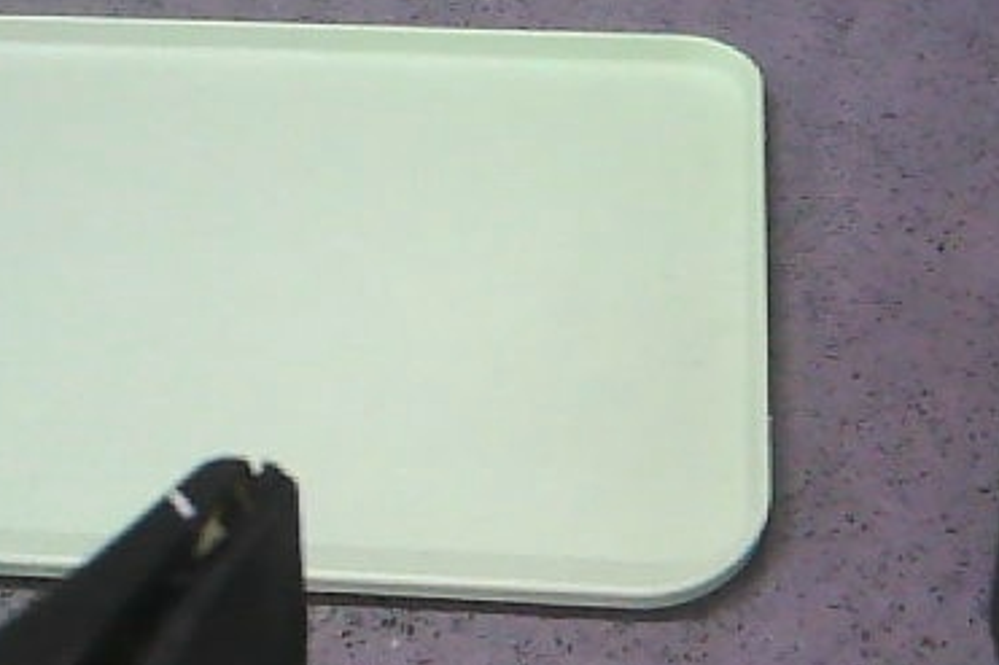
### Is the tray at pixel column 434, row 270 less than 440 millimetres away from the gripper tips or not?
Yep

